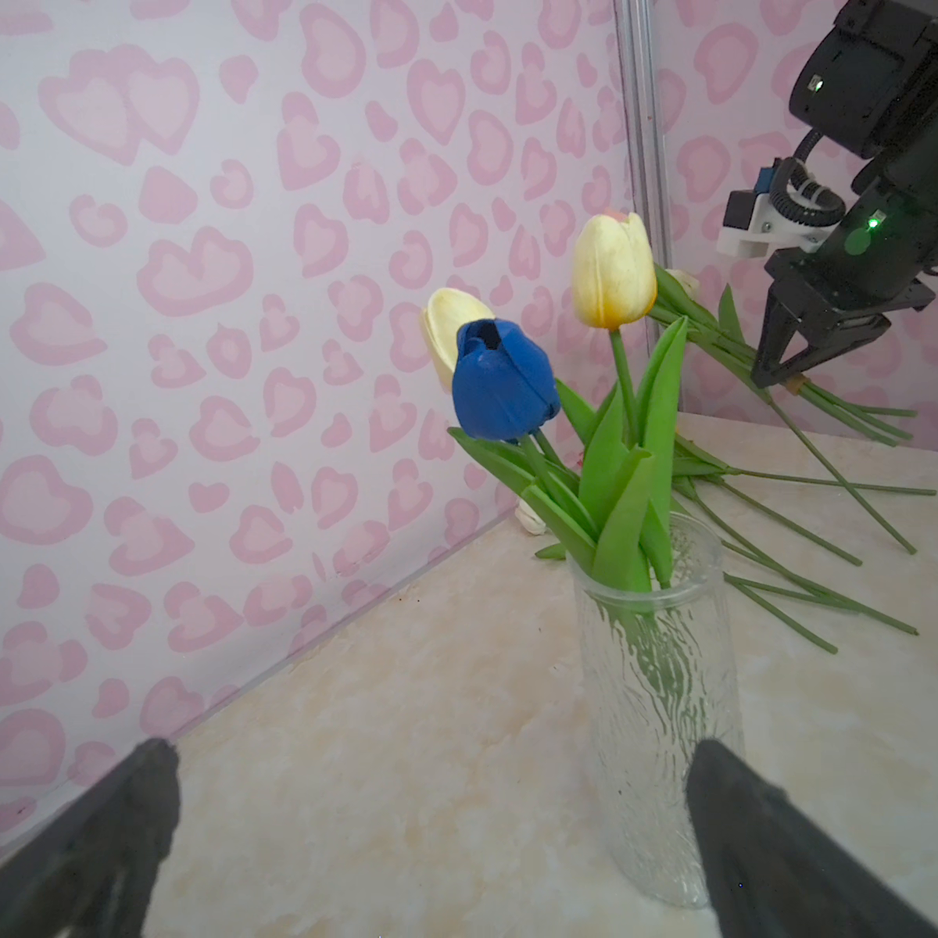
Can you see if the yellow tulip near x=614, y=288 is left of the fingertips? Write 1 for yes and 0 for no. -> 0
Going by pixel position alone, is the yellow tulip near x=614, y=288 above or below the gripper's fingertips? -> The yellow tulip near x=614, y=288 appears above the gripper's fingertips in the shot.
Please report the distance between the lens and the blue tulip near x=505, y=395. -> It's 18.1 centimetres away.
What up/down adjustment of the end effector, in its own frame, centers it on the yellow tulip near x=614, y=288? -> It's 5.3 centimetres up.
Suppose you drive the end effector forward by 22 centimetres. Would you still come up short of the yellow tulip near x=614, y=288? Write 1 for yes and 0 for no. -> 0
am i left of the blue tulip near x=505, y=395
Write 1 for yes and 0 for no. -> 1
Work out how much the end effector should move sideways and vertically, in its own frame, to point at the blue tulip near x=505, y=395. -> The gripper should go 3.0 centimetres right and 2.7 centimetres up.
